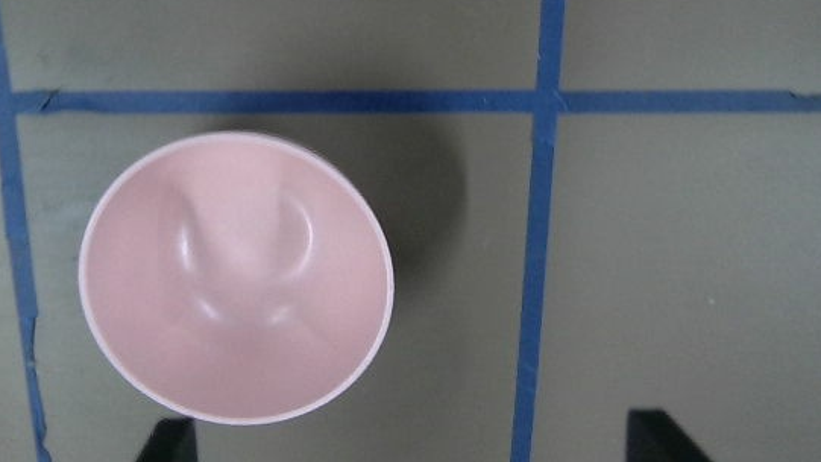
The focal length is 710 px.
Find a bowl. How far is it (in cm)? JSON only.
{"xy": [235, 263], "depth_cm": 32.0}
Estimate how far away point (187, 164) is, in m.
0.29
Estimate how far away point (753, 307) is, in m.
0.33
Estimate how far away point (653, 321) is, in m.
0.33
